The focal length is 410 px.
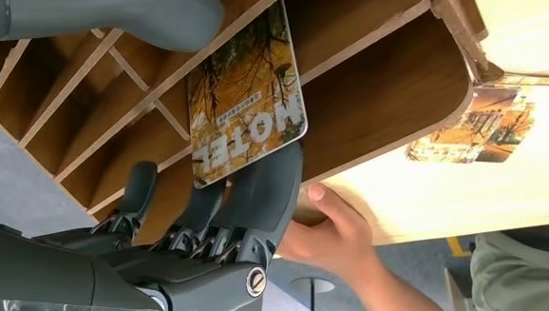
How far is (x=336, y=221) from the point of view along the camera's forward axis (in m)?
0.43

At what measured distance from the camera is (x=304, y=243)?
0.44 metres

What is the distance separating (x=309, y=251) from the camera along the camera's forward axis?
44.2 centimetres

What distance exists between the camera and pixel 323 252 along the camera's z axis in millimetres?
447

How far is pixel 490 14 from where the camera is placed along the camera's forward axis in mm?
281
